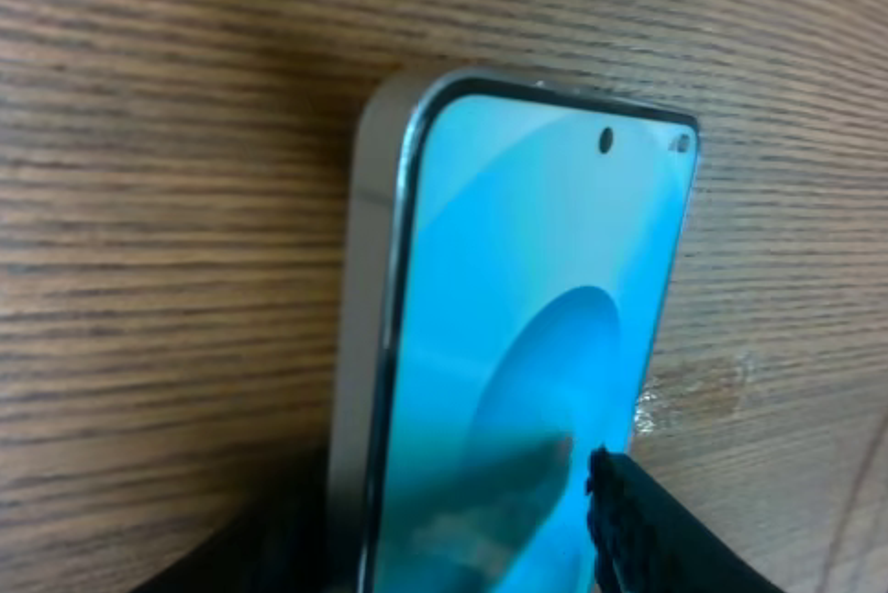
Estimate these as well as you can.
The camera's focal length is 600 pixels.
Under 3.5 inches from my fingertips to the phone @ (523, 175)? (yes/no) Yes.
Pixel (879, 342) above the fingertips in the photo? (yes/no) Yes.
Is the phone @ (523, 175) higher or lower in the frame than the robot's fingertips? Higher.
